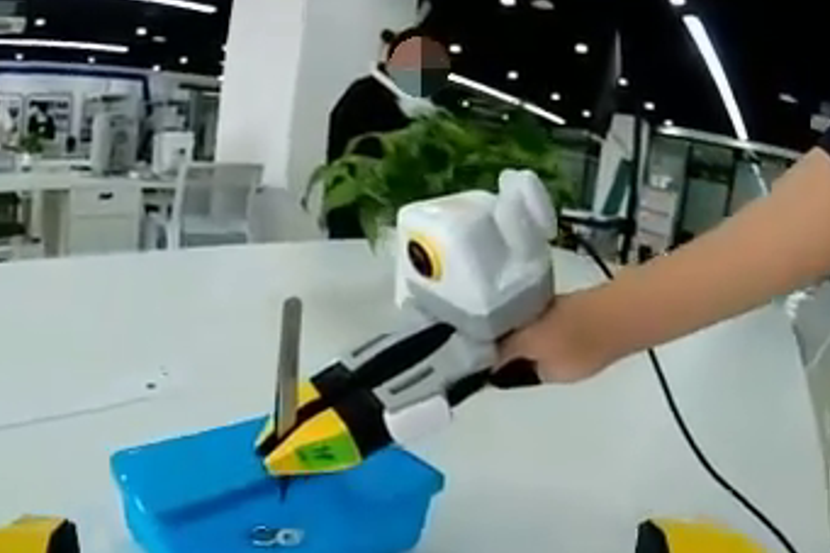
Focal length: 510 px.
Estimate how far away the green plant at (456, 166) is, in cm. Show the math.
Actual size ≈ 37.4 cm
Endpoints: (308, 193), (555, 149)
Size in the image = sqrt((555 - 308)^2 + (193 - 149)^2) = 251 px
Depth = focal length * actual size / size in the image = 510 * 37.4 / 251 = 76.0 cm
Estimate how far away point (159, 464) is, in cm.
28.8
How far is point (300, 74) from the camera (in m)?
3.044
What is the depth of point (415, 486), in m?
0.303
